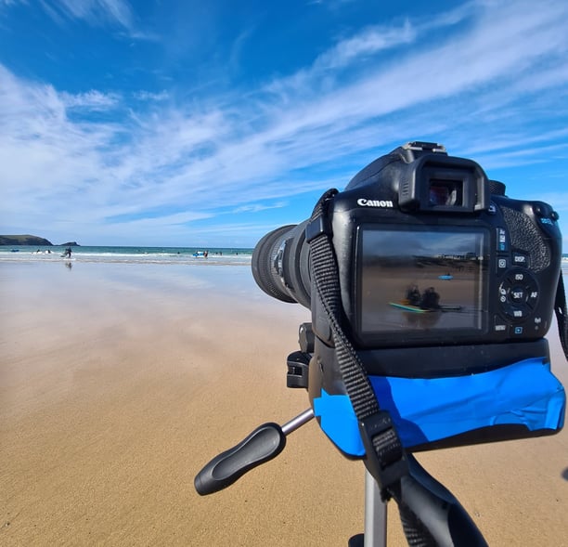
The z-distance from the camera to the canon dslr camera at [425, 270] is two hundred sixty-eight millimetres.
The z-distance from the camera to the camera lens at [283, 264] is four hundred twenty millimetres.
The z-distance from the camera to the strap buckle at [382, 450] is two hundred thirty-three millimetres.
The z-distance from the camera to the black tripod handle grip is two hundred eighty-nine millimetres.
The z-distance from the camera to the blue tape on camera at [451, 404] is two hundred sixty-two millimetres.
